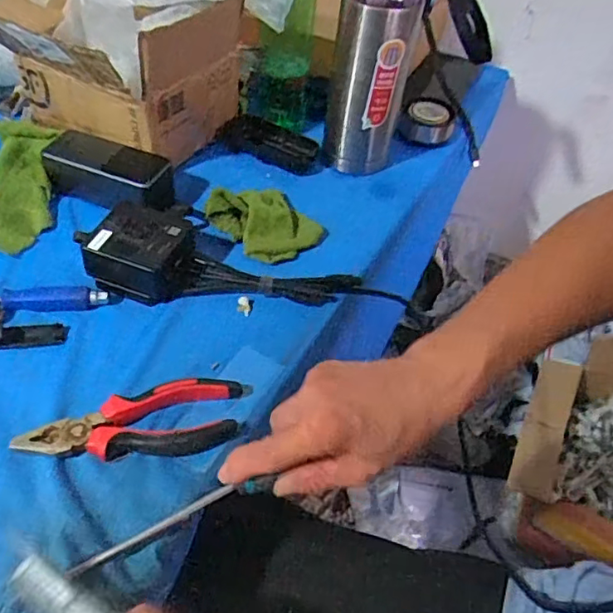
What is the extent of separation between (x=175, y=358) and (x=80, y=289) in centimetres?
11.0

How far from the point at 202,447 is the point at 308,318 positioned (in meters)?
0.154

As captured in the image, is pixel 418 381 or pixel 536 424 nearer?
pixel 418 381

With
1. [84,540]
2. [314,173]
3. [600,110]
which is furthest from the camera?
[600,110]

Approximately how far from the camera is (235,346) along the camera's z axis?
1.583ft

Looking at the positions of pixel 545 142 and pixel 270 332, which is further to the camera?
pixel 545 142

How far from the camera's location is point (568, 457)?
38.25 inches

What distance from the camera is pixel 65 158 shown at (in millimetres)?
563

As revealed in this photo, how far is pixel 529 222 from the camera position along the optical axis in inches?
40.75

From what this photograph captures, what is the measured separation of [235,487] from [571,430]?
2.658 ft

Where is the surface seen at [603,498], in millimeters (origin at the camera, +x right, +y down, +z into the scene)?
(465, 302, 930)

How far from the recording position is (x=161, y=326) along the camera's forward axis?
1.594ft

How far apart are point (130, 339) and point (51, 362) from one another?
0.065 m

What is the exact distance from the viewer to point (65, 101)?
597 millimetres

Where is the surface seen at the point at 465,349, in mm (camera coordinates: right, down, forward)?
(103, 28, 379)

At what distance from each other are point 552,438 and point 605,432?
0.112m

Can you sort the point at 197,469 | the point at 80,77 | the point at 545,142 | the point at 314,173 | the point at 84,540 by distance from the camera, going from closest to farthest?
the point at 84,540, the point at 197,469, the point at 80,77, the point at 314,173, the point at 545,142

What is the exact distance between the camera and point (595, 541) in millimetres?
851

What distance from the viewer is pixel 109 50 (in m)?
0.597

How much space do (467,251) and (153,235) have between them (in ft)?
2.208

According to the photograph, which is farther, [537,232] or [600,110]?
[537,232]

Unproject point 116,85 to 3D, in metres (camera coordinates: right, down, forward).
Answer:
(-0.178, -0.206, 0.521)

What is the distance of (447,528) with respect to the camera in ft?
3.309
